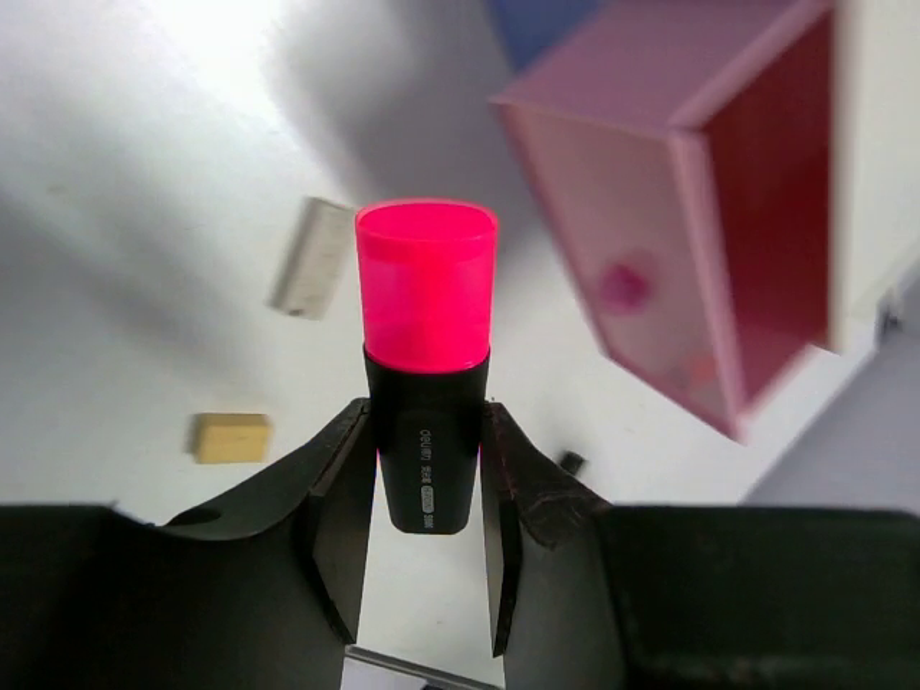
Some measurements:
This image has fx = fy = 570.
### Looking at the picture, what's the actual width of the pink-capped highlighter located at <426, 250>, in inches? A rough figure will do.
roughly 1 in

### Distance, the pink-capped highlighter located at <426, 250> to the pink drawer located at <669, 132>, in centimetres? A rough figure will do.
roughly 7 cm

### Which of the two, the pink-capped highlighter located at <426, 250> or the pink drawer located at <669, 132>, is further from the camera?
the pink drawer

